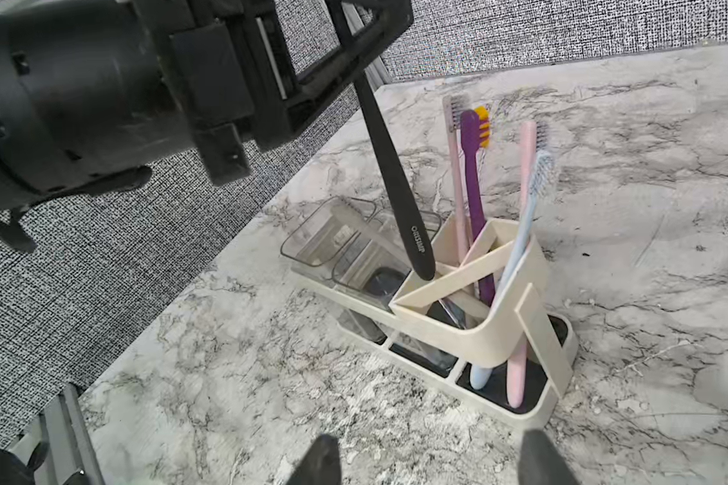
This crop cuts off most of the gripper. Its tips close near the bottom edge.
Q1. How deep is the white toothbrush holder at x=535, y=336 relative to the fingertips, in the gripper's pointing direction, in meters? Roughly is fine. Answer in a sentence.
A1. Along the tool axis, the white toothbrush holder at x=535, y=336 sits beyond the tool tip by 0.14 m.

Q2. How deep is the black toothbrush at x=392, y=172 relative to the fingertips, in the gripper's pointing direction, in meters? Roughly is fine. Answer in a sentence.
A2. Along the tool axis, the black toothbrush at x=392, y=172 sits beyond the tool tip by 0.14 m.

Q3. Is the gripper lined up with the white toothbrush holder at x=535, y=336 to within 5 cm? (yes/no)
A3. no

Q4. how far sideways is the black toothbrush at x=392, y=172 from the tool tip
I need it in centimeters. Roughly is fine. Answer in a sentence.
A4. The lateral shift required before the jaws line up with the black toothbrush at x=392, y=172 is 2 cm left.

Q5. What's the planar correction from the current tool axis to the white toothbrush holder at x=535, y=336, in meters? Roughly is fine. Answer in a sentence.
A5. The sideways and vertical offset from the gripper's axis to the white toothbrush holder at x=535, y=336 is 0.06 m right and 0.09 m down.

